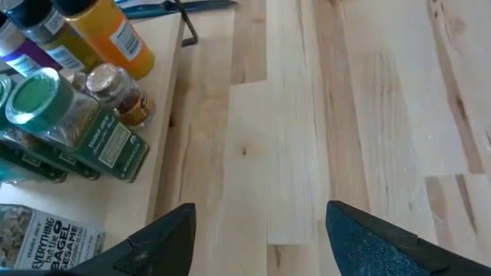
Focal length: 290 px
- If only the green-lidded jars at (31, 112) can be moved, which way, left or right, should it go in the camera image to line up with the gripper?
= right
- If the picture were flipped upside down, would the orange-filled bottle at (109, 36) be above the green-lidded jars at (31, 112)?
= no
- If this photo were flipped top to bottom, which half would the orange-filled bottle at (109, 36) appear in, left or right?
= left
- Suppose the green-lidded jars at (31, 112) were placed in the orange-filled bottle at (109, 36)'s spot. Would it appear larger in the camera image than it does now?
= no
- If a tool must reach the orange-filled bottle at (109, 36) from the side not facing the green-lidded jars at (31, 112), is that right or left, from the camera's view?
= right
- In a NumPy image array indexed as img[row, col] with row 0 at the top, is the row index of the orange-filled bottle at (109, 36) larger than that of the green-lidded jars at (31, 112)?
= no
